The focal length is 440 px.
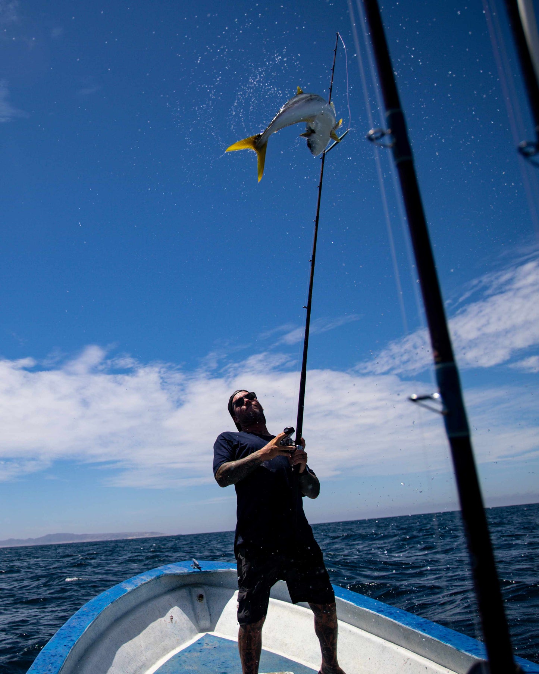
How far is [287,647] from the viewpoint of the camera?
371 cm

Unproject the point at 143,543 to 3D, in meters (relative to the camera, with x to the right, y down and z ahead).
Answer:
(-18.38, 30.10, 64.69)

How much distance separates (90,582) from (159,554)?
1202 centimetres

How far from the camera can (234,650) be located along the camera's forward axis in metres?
3.76

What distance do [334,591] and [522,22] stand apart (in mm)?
4175

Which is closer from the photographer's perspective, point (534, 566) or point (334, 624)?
point (334, 624)

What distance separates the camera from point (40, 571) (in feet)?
65.9

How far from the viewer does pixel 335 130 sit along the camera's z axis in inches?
149

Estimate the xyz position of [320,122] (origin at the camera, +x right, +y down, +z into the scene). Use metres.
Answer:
(0.41, -1.72, 3.55)

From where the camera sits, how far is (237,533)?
284cm

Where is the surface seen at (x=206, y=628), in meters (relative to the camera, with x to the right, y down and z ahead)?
(-0.61, 2.82, 4.29)

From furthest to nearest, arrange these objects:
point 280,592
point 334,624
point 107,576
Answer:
point 107,576 → point 280,592 → point 334,624

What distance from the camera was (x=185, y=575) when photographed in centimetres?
459

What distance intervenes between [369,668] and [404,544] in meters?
18.0

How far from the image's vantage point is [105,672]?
10.6 ft

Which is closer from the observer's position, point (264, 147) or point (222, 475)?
point (222, 475)

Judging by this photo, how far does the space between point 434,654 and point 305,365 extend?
205 centimetres

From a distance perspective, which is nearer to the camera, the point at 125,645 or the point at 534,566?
the point at 125,645

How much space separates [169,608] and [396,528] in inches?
1661

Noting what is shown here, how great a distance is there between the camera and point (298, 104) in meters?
3.51

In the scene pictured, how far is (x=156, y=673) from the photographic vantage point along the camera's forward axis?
3.44m

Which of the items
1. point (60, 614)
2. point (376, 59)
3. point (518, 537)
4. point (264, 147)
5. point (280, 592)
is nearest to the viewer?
point (376, 59)

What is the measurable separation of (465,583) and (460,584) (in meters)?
0.19
